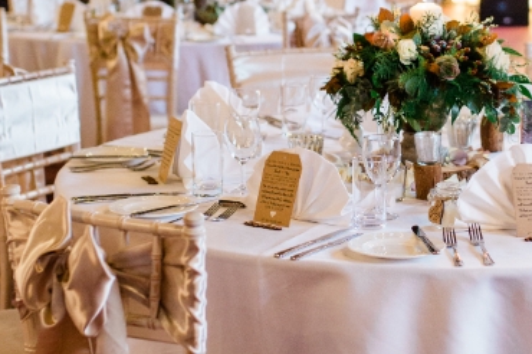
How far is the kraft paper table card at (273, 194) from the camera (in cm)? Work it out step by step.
Edge pixels: (285, 150), (267, 228)
Actual size across the line of sight ≈ 16.7 cm
Size in the image = sqrt((285 - 267)^2 + (228 - 150)^2) = 80 px
Focal length ≈ 1170 px
Distance from the camera = focal length * actual size / size in the image = 1170 * 16.7 / 80 = 244.2 cm
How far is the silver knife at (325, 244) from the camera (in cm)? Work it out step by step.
Edge pixels: (287, 258), (359, 229)
Actual size across the line of sight ≈ 15.3 cm
Size in the image = sqrt((359 - 287)^2 + (258 - 229)^2) = 78 px
Distance from the camera = focal length * actual size / size in the image = 1170 * 15.3 / 78 = 229.5 cm
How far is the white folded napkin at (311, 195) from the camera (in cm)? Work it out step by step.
Edge pixels: (247, 189), (346, 189)
Actual size across the line of sight ≈ 21.5 cm
Size in the image = 346 - 247 = 99 px
Distance from the camera = focal length * actual size / size in the image = 1170 * 21.5 / 99 = 254.1 cm
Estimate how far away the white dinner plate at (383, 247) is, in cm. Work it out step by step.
Edge pixels: (344, 246), (426, 247)
Actual size across the line of sight ≈ 16.0 cm
Size in the image = sqrt((426 - 344)^2 + (247 - 246)^2) = 82 px
Distance from the camera = focal length * actual size / size in the image = 1170 * 16.0 / 82 = 228.3 cm
